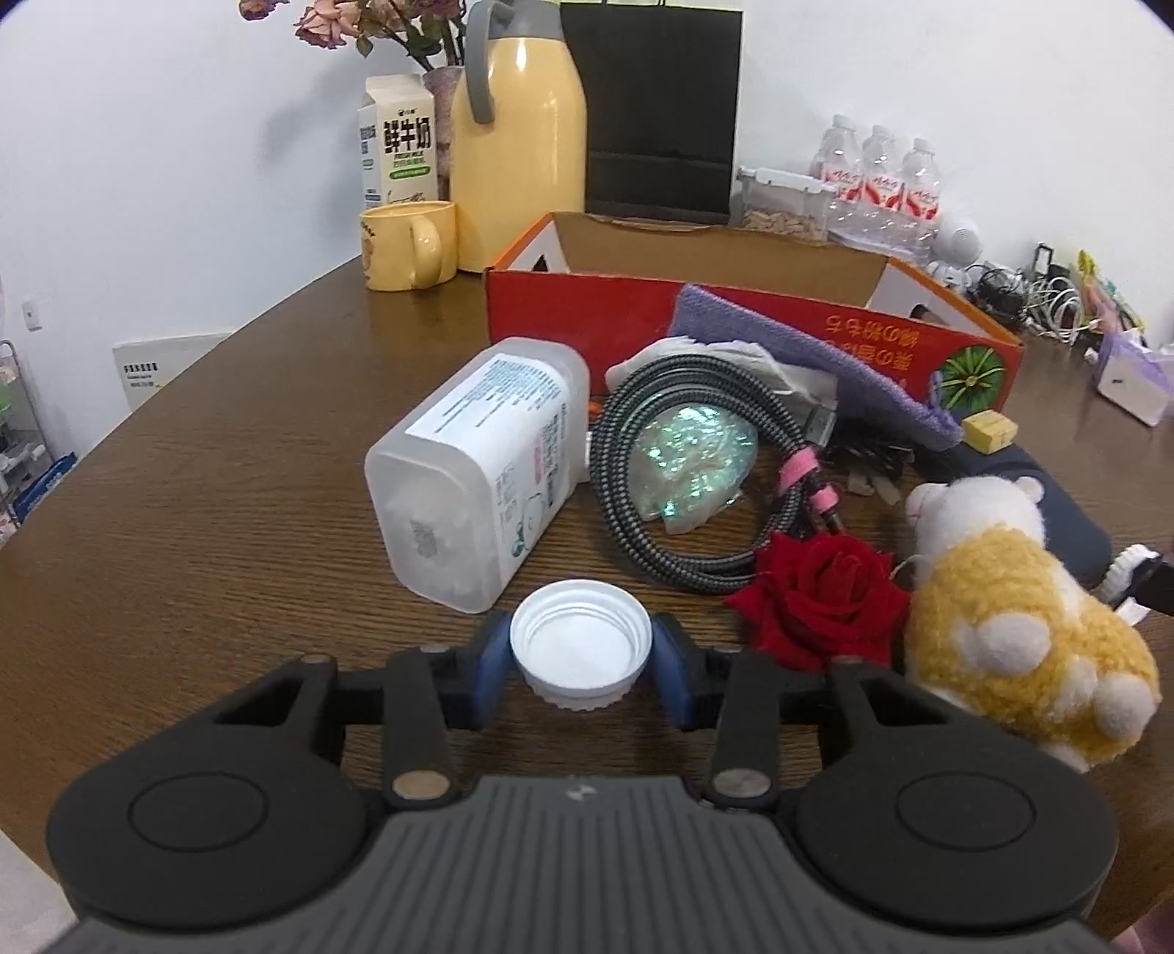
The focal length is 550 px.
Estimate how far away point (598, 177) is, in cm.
57.6
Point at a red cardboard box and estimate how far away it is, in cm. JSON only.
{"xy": [588, 282], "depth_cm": 26.2}
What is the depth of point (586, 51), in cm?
48.6
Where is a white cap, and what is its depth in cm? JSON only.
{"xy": [580, 637], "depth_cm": 14.7}
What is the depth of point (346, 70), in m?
0.574
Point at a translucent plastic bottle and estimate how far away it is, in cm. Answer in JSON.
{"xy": [467, 481], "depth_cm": 14.6}
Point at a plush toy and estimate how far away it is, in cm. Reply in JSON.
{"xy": [1004, 637], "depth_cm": 10.9}
